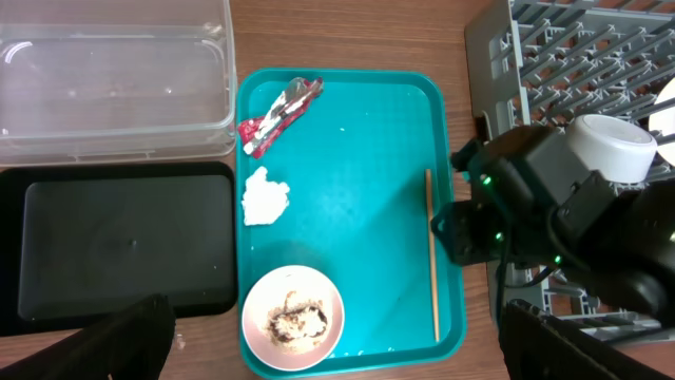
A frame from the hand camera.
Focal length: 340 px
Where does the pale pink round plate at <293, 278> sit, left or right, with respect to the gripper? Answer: Left
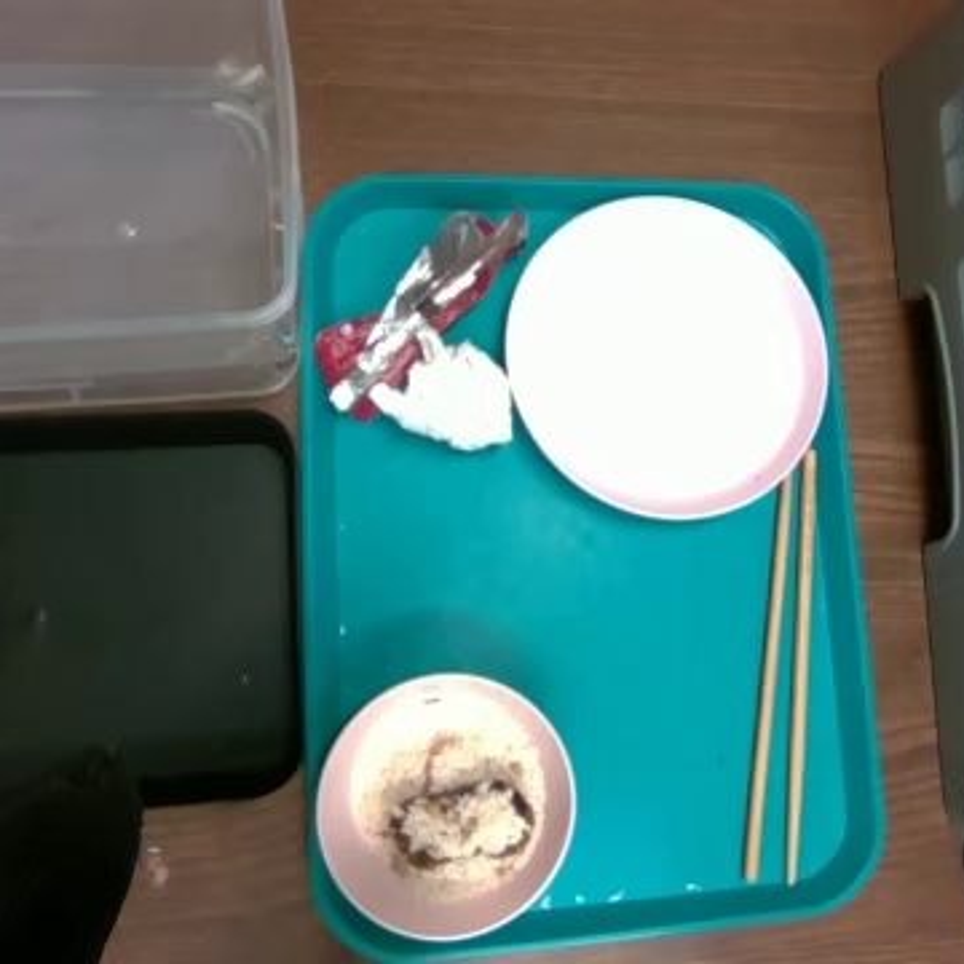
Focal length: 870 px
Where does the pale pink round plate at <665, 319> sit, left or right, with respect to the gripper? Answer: Right
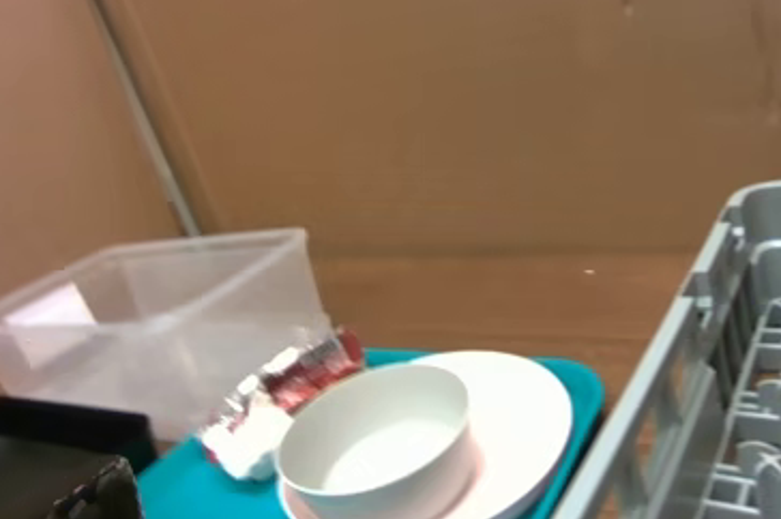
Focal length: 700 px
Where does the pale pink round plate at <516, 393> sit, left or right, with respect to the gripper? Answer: Right
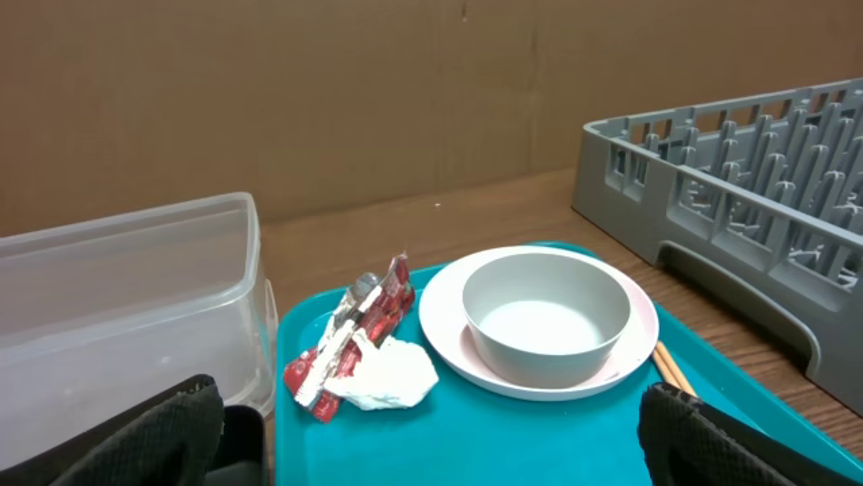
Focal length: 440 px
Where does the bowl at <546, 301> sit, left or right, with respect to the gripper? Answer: Right
